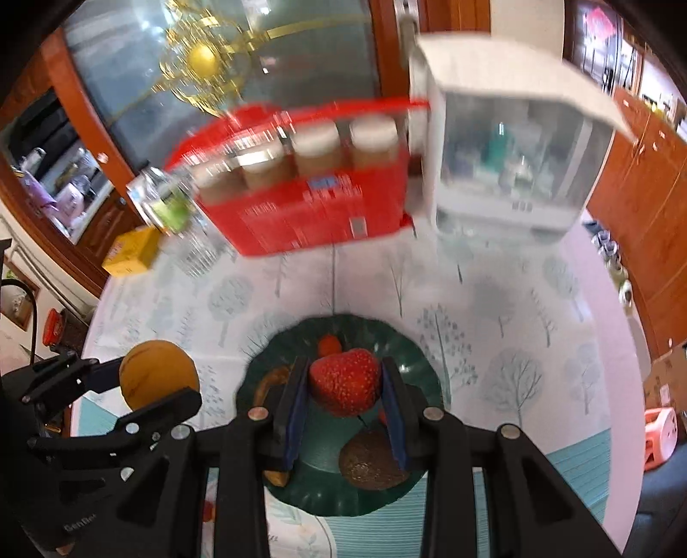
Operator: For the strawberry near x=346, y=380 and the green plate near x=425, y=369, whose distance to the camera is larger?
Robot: The green plate.
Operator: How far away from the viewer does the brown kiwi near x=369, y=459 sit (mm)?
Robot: 204 mm.
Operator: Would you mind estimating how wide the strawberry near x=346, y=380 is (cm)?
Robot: 3.0 cm.
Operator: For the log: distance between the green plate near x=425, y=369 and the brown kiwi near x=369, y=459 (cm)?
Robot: 11.6 cm.
